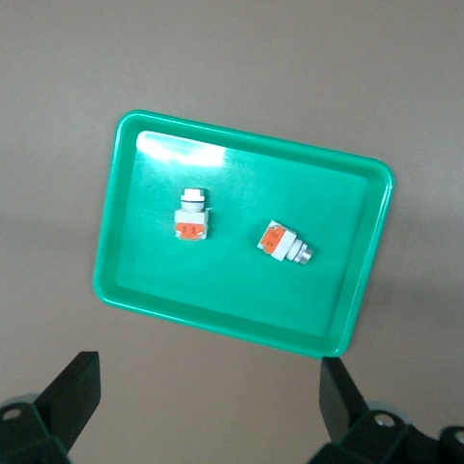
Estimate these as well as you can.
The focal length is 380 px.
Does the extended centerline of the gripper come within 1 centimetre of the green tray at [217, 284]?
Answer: no
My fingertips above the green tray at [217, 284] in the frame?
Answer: no
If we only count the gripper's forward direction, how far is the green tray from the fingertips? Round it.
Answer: 33 centimetres
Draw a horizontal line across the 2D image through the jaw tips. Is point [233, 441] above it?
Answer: no
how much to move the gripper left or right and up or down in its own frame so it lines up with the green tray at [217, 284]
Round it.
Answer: left by 1 centimetre; down by 3 centimetres
